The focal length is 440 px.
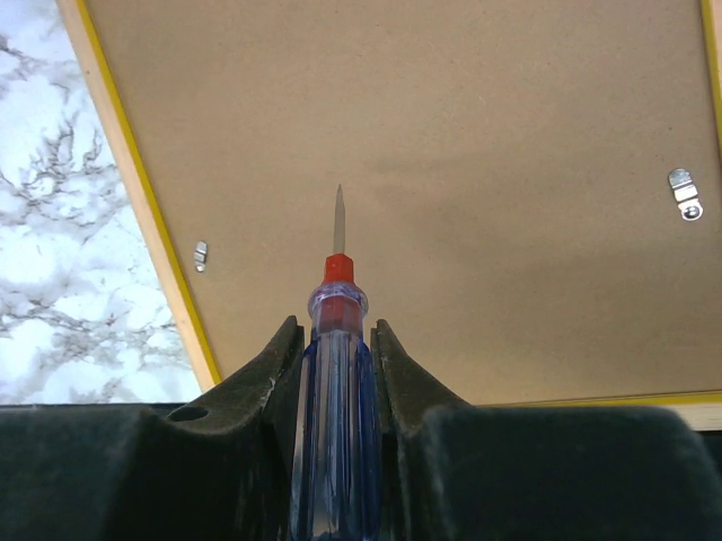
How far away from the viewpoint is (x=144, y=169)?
0.299 meters

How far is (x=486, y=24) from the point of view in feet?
0.689

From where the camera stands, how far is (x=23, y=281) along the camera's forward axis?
0.388 metres

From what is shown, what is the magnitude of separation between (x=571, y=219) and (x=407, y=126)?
0.096m

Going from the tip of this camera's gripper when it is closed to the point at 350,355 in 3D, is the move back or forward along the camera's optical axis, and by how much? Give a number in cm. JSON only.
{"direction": "back", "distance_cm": 2.9}

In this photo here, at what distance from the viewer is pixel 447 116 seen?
0.228 m

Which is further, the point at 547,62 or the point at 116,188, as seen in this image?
the point at 116,188

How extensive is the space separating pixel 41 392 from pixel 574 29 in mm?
521

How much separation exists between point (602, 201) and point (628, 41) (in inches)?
2.77

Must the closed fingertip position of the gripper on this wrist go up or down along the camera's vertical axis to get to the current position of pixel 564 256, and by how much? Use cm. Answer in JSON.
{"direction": "up", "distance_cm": 2.8}

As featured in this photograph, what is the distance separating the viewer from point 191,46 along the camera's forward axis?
0.856 feet

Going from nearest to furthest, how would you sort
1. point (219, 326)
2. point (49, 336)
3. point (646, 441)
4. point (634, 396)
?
point (646, 441)
point (634, 396)
point (219, 326)
point (49, 336)

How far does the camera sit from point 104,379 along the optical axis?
386 mm

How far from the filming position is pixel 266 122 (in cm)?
26.4

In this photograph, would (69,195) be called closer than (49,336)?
Yes

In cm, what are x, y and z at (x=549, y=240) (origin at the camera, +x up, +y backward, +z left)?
(1.7, -22.3, -9.4)

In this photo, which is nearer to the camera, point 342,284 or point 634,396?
point 342,284

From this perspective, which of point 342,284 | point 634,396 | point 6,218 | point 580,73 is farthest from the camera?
point 6,218

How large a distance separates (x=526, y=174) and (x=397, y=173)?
0.067m

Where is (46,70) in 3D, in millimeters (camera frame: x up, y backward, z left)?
(146, -313, 228)

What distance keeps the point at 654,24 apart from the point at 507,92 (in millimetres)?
65

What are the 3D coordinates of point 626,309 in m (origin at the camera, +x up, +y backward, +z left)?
(-0.018, -0.217, -0.130)

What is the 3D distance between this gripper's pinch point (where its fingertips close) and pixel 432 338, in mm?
122

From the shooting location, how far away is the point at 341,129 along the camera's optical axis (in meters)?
0.249

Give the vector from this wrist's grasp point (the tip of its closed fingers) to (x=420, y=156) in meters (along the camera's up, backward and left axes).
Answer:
(0.083, -0.088, -0.036)

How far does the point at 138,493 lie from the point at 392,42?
9.49 inches

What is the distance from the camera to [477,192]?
0.230 meters
